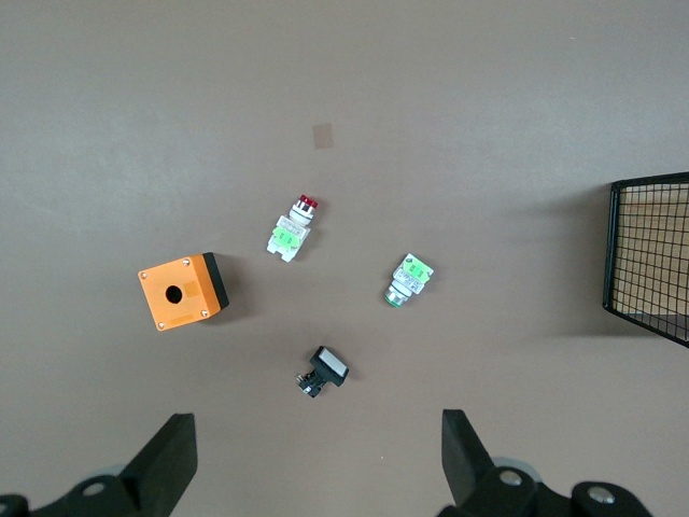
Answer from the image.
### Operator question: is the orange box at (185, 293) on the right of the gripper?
No.

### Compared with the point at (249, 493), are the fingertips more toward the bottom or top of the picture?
Top.

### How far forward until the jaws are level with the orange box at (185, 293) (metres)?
Roughly 0.332 metres.

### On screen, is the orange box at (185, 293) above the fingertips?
Yes.

